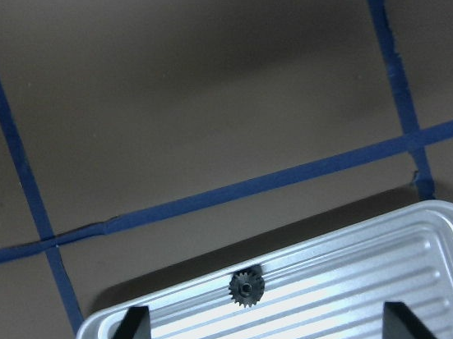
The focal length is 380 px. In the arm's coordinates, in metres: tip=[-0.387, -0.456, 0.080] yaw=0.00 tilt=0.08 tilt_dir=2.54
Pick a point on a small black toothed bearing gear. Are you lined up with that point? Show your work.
Small black toothed bearing gear: pixel (246, 286)
Spot straight below the gripper: (263, 261)
Offset right in the image ~ -0.011 m
Offset up in the image ~ -0.015 m
Image right, in the arm's axes = (cos(yaw), sin(yaw)) = (cos(0.00), sin(0.00)) = (1.000, 0.000)
Image up, in the arm's axes = (-sin(yaw), cos(yaw)) = (0.000, 1.000)
Move = offset right * image right + offset up * image up = -0.011 * (1.000, 0.000) + (-0.015) * (0.000, 1.000) = (-0.011, -0.015) m
New position = tip + move = (-0.387, -0.456) + (-0.011, -0.015) = (-0.398, -0.471) m
Length of the move = sqrt((-0.011)**2 + (-0.015)**2) = 0.019 m
Lined up (within 0.02 m)? 0.019 < 0.02, so yes
